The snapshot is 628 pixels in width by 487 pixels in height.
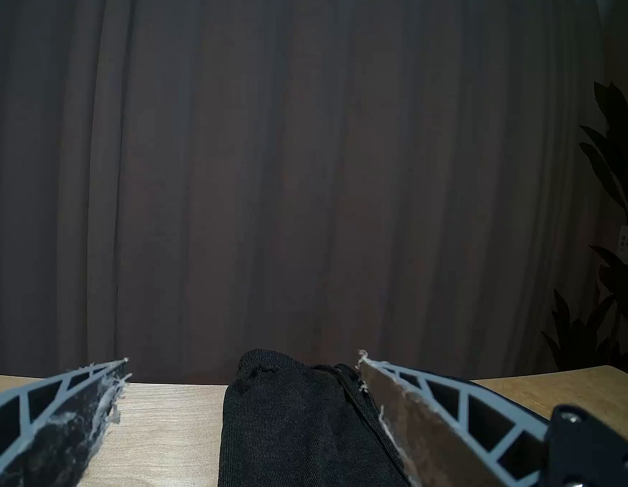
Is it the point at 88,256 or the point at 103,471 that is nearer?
the point at 103,471

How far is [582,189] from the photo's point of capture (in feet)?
4.46

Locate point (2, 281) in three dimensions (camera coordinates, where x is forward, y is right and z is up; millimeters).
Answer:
(828, -896, -101)

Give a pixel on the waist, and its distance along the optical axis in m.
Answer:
(270, 360), 0.430 m

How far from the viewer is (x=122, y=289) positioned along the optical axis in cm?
95.8

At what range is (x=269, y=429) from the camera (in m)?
0.32

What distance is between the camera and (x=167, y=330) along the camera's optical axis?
3.350ft

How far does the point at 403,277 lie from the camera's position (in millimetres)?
1218

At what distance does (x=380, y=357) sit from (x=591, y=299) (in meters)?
0.97

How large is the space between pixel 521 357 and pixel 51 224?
67.52 inches

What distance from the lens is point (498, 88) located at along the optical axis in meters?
1.20

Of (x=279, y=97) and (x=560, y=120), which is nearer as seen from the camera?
(x=279, y=97)

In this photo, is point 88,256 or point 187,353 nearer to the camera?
point 88,256

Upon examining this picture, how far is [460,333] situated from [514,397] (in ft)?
2.73

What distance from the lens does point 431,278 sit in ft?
3.99

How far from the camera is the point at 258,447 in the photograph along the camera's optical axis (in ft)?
0.96

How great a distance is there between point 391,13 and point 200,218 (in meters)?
0.88

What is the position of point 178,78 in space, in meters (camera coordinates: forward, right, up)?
(0.948, -0.375, 0.476)
